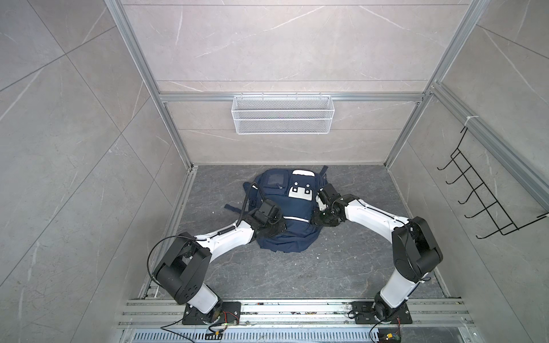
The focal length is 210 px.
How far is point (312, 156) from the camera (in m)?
1.231
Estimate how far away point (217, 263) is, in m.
0.870
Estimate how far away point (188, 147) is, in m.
1.177
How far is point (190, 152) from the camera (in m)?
1.214
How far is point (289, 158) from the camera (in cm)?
124.2
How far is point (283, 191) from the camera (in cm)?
100.6
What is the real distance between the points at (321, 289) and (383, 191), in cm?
62.0
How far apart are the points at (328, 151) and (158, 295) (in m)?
1.045
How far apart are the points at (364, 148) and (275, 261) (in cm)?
78.9
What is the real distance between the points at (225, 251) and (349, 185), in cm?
80.0
